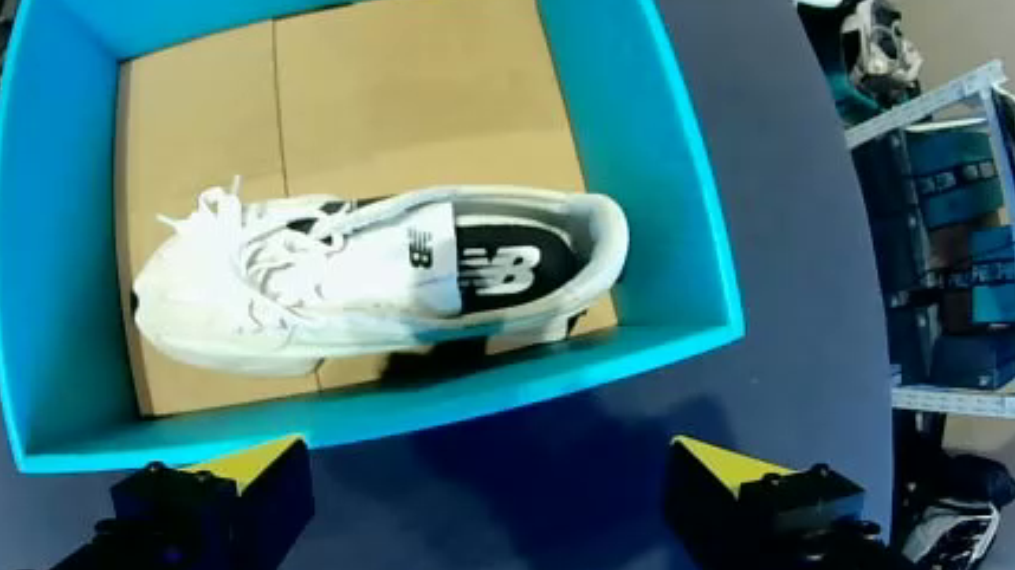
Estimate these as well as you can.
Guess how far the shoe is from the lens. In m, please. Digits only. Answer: 0.234
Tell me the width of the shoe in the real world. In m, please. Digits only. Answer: 0.077
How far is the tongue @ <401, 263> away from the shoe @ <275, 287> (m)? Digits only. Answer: 0.068
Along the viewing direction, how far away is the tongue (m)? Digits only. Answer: 0.227
